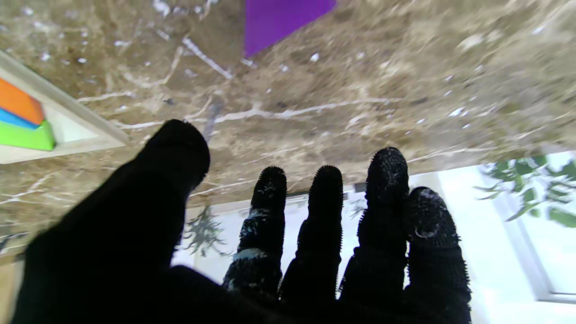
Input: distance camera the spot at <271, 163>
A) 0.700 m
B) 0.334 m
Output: B) 0.334 m
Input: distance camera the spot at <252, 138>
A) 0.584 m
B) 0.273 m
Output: B) 0.273 m
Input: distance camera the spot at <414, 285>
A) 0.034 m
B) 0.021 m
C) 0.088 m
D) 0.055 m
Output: C) 0.088 m
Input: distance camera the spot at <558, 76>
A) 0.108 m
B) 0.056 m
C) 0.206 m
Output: C) 0.206 m
